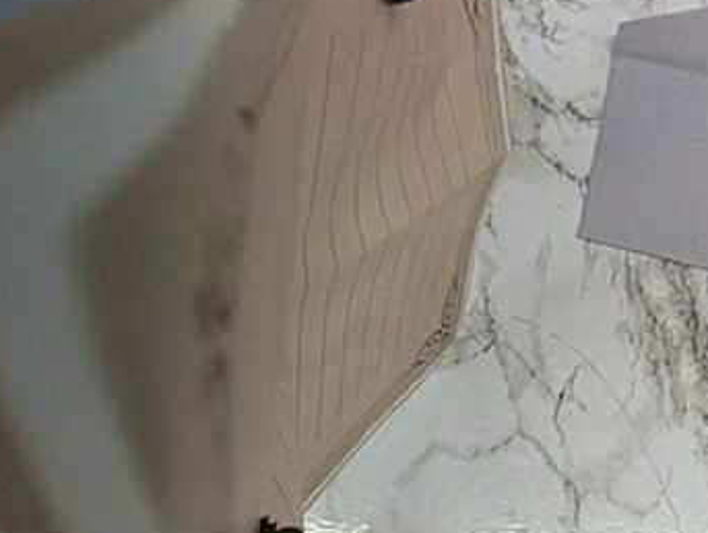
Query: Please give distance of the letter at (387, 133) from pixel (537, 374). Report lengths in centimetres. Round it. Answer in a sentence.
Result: Pixel (537, 374) lies at a distance from the letter at (387, 133) of about 17 cm.
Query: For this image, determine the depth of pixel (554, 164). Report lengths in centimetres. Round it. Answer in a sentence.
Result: Looking through the camera, pixel (554, 164) is about 34 cm away.
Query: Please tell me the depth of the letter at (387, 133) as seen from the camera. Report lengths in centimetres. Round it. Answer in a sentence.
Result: The letter at (387, 133) sits 17 cm from the camera.
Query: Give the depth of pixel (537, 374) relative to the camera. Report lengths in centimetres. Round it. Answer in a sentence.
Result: Measured from the camera, pixel (537, 374) is 30 cm away.
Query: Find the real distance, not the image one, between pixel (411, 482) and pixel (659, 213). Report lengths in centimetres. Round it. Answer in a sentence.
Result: A straight line from pixel (411, 482) to pixel (659, 213) would be 17 cm long.
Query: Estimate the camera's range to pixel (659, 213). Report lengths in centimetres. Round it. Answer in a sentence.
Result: The picture puts pixel (659, 213) at a depth of 32 cm.
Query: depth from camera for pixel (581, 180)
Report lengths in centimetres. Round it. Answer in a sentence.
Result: Seen from the camera, pixel (581, 180) lies at a depth of 33 cm.
